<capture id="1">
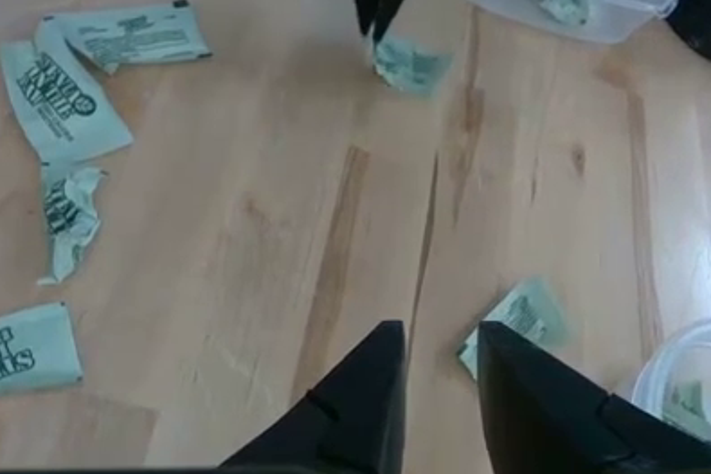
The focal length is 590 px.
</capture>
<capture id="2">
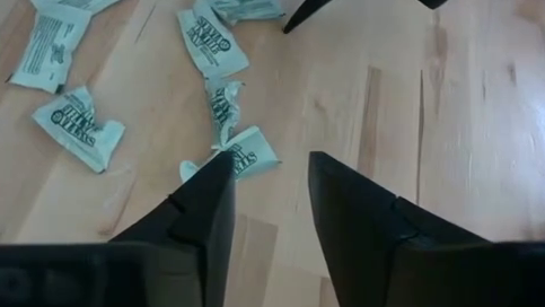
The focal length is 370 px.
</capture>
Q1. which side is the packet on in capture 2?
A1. Left.

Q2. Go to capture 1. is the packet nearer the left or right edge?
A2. Left.

